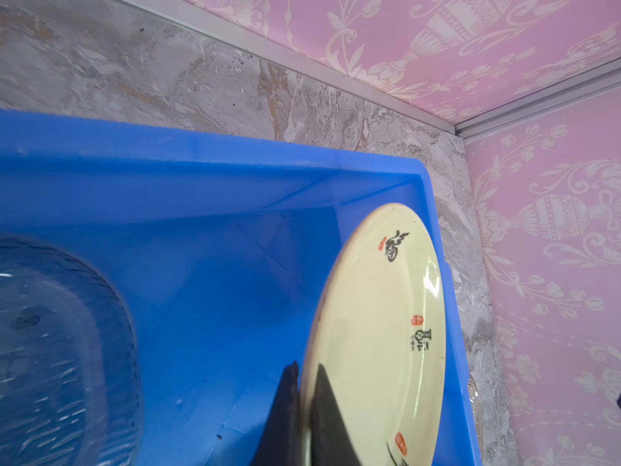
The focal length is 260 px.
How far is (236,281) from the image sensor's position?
0.628 feet

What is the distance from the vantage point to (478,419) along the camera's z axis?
1.409 feet

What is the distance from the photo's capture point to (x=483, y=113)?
54.2 centimetres

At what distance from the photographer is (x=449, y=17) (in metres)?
0.280

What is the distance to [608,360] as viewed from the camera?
0.463 metres

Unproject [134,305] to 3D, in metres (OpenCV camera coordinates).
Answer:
(-0.103, 0.040, 0.151)

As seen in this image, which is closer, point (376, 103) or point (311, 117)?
point (311, 117)

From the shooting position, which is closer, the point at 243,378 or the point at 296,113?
the point at 243,378

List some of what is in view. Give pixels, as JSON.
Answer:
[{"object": "clear glass plate", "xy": [25, 342]}]

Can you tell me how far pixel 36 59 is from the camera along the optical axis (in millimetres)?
141

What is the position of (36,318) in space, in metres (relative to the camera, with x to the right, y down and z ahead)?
(-0.130, 0.038, 0.122)

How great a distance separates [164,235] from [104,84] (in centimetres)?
9.5

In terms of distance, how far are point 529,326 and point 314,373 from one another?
0.650 meters

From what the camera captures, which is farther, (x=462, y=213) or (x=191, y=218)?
(x=462, y=213)

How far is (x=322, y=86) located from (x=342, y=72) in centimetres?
5.6

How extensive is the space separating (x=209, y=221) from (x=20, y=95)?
0.114 metres

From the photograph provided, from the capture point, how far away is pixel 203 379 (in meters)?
0.170

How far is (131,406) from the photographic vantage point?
142mm
